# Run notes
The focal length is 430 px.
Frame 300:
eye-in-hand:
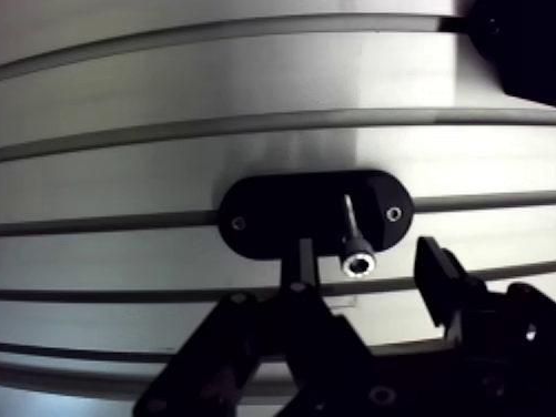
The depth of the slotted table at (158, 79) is 20.8 cm.
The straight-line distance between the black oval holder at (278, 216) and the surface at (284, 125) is 4.8 cm.
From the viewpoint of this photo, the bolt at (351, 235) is 19.0 cm away.
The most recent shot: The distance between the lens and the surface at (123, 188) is 22.9 cm.
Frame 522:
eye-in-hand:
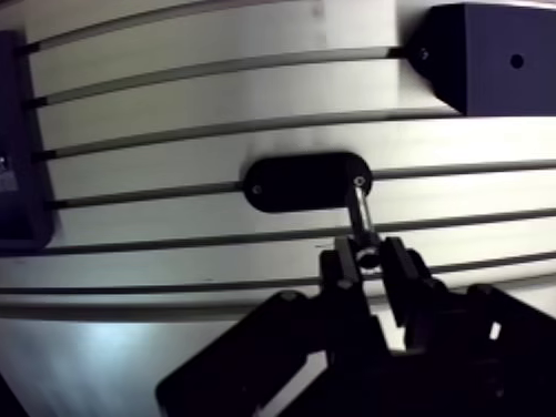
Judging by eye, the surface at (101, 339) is 42.5 cm from the camera.
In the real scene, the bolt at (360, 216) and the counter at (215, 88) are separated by 18.5 cm, point to point.
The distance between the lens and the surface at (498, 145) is 32.6 cm.
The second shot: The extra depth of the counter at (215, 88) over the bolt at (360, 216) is 13.1 cm.
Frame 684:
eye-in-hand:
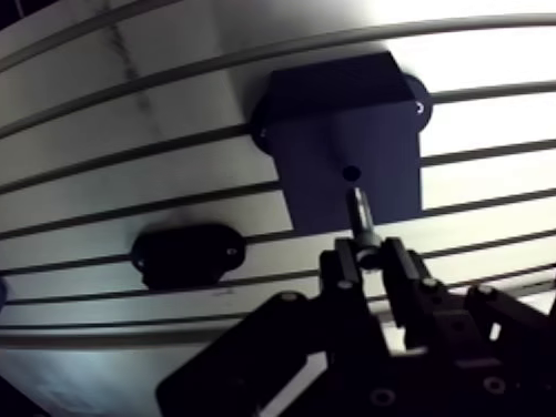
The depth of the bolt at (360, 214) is 18.9 cm.
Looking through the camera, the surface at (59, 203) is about 33.0 cm away.
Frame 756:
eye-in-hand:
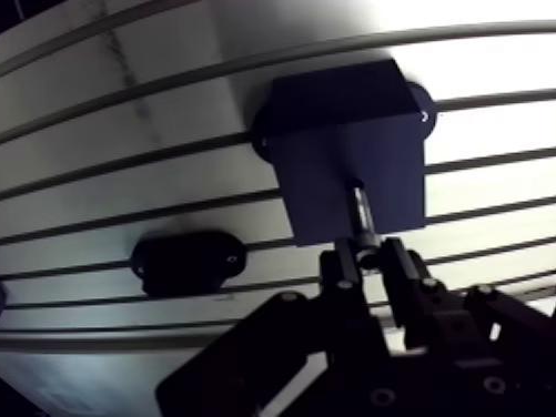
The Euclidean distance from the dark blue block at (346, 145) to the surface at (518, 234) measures 22.4 cm.
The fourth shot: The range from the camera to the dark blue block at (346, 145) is 19.7 cm.
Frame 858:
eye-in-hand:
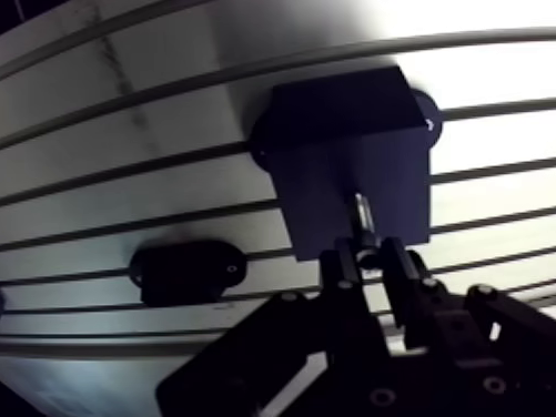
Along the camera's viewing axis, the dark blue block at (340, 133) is 18.7 cm out.
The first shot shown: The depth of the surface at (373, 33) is 19.8 cm.
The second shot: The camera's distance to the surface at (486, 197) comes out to 34.7 cm.
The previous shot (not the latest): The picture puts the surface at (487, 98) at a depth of 25.4 cm.
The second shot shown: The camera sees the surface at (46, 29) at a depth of 30.1 cm.
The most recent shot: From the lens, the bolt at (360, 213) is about 19.0 cm away.
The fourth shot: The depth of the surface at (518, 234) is 32.6 cm.
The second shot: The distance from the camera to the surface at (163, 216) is 37.1 cm.
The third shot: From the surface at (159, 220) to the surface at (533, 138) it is 30.0 cm.
